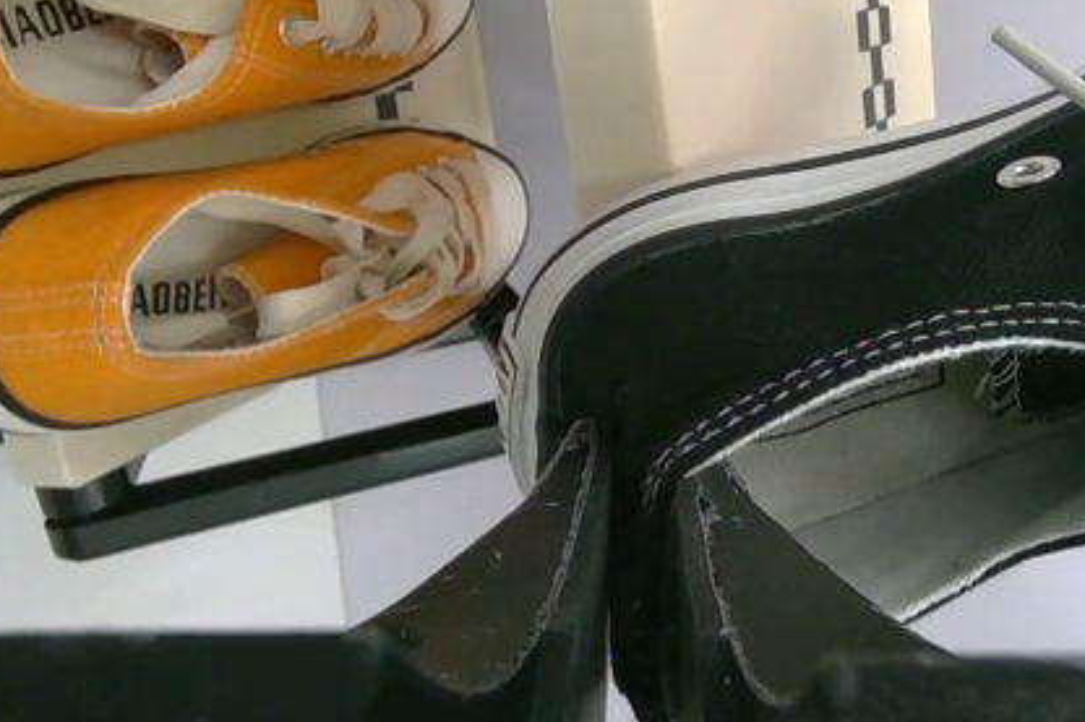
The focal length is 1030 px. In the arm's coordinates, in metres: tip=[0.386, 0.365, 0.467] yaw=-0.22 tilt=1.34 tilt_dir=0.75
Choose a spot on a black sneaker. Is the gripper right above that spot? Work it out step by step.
Black sneaker: pixel (880, 314)
Where the gripper would land: (644, 431)
Error right in the image: about -0.006 m (as if seen from straight overhead; perspective puts the point's pixel right of the landing spot)
Error up in the image: about 0.016 m
Image right, in the arm's axes = (cos(yaw), sin(yaw)) = (cos(-0.22), sin(-0.22)) = (0.976, -0.218)
Image up, in the arm's axes = (-sin(yaw), cos(yaw)) = (0.218, 0.976)
Move = error right * image right + error up * image up = -0.006 * (0.976, -0.218) + 0.016 * (0.218, 0.976) = (-0.002, 0.017) m
New position = tip + move = (0.386, 0.365) + (-0.002, 0.017) = (0.384, 0.382) m
Length of the move = sqrt((-0.002)^2 + 0.017^2) = 0.017 m
Lined up (within 0.02 m)? 0.017 < 0.02, so yes
